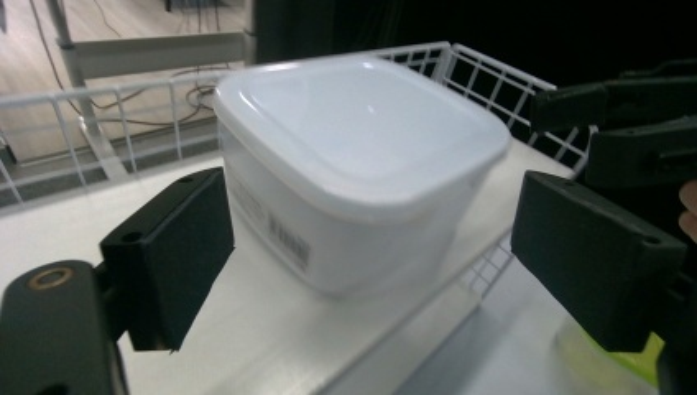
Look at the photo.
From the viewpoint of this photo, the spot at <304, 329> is 15 centimeters away.
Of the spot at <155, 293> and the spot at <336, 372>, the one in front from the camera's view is the spot at <155, 293>.
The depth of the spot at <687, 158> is 16 centimeters.
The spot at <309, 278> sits 16 centimeters from the camera.
